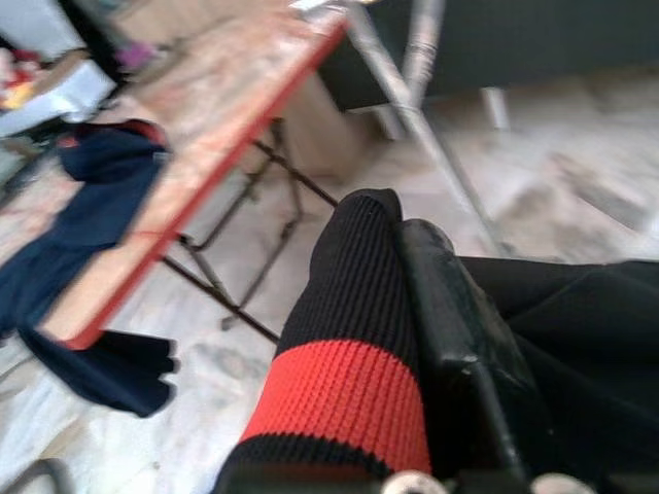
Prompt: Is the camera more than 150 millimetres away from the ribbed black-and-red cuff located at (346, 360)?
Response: no

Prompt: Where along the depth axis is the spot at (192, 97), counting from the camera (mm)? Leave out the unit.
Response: 772

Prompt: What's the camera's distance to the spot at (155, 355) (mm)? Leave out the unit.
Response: 660

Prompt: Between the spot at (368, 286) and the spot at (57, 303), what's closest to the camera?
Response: spot at (368, 286)

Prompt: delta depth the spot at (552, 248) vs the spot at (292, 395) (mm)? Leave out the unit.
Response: 944

